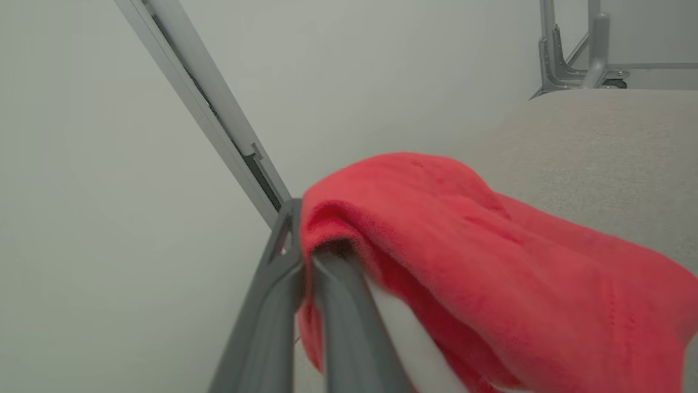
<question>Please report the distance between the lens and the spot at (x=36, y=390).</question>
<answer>The camera is 17.6 inches from the spot at (x=36, y=390).</answer>
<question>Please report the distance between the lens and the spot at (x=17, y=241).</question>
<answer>The camera is 15.6 inches from the spot at (x=17, y=241).</answer>
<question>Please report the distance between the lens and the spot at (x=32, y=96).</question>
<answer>The camera is 14.6 inches from the spot at (x=32, y=96).</answer>
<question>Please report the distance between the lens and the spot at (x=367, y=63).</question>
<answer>The camera is 27.4 inches from the spot at (x=367, y=63).</answer>
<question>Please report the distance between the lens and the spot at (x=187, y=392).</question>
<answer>The camera is 24.2 inches from the spot at (x=187, y=392).</answer>
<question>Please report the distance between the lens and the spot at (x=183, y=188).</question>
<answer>The camera is 20.5 inches from the spot at (x=183, y=188).</answer>
